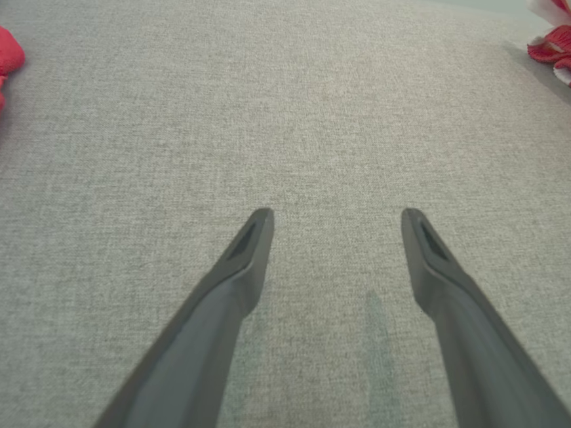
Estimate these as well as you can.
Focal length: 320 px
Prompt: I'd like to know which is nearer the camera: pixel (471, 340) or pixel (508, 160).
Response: Pixel (471, 340) is closer to the camera.

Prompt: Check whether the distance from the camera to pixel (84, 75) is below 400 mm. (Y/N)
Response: Y

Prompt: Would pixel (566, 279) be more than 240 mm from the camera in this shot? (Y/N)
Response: N

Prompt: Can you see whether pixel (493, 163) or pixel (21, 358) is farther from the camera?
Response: Pixel (493, 163) is farther.

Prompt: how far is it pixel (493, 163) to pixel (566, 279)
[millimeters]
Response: Around 72 mm.

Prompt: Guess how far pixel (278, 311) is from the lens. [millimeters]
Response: Looks like 126 mm.

